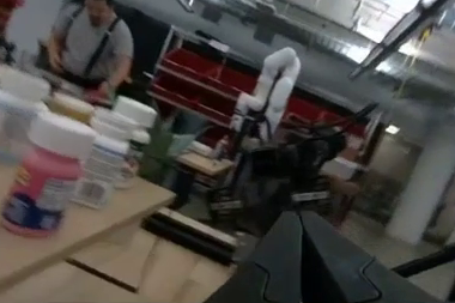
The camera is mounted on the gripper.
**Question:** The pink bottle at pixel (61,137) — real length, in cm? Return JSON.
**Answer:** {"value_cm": 8.2}

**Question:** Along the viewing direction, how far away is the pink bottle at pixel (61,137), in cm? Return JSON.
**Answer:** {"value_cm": 24.9}

